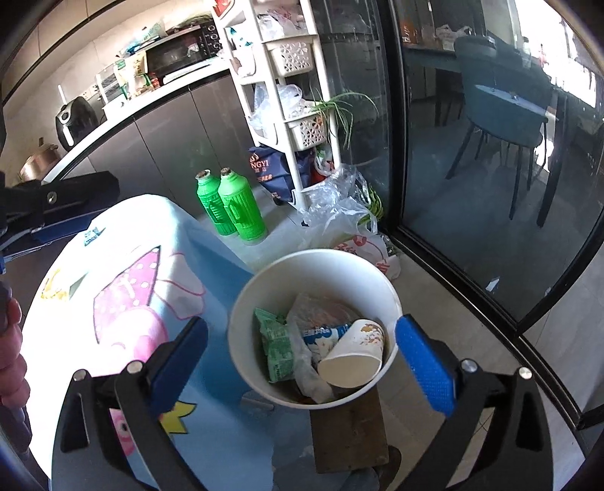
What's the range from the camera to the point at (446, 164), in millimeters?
around 541 mm
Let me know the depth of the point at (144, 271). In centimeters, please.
around 20.4 cm
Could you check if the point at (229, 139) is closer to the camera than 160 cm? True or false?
true
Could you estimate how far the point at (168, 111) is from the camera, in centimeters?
around 82.5 cm
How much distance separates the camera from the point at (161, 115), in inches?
around 32.1 in
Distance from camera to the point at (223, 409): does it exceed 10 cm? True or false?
true
